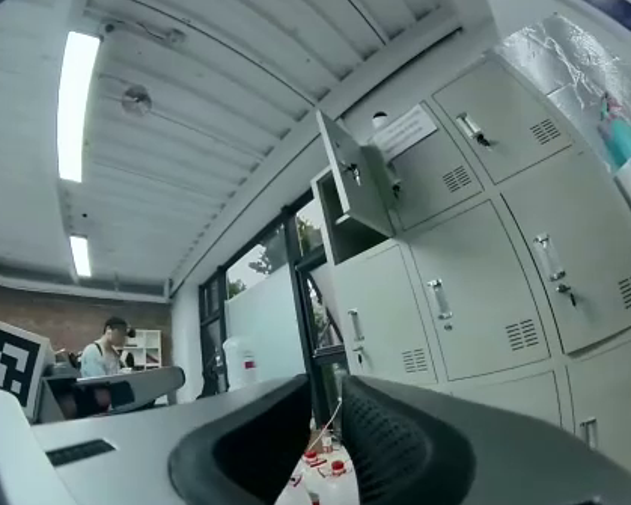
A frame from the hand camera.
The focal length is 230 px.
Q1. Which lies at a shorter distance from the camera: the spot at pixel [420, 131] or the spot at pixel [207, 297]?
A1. the spot at pixel [420, 131]

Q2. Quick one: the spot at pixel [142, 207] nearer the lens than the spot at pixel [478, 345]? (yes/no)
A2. no

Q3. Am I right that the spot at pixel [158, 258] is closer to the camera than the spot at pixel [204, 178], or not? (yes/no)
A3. no

